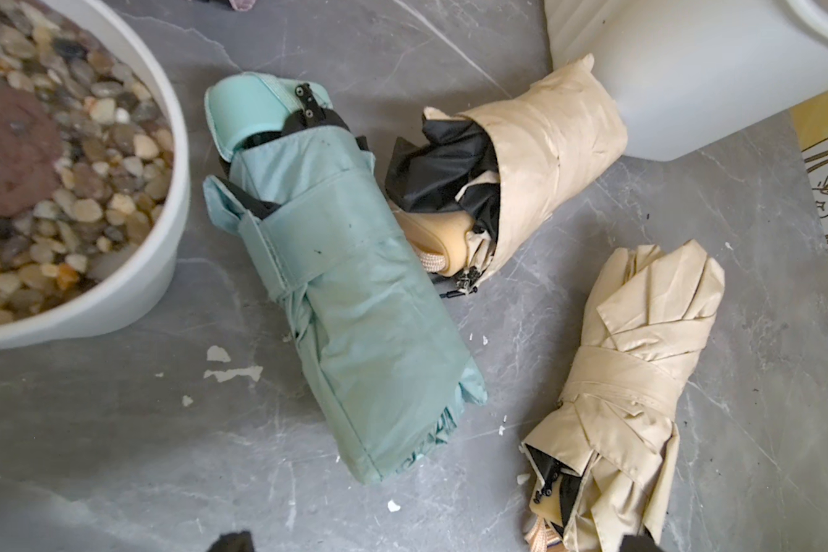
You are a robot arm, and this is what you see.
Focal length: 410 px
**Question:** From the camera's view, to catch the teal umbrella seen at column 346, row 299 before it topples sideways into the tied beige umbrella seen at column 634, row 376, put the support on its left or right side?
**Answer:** right

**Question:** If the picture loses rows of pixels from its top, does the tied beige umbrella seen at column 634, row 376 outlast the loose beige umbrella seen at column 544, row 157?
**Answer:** yes

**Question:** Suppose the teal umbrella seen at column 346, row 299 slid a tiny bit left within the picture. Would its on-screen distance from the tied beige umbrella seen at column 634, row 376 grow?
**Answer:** yes

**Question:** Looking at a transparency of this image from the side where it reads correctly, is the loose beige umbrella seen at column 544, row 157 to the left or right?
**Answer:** right

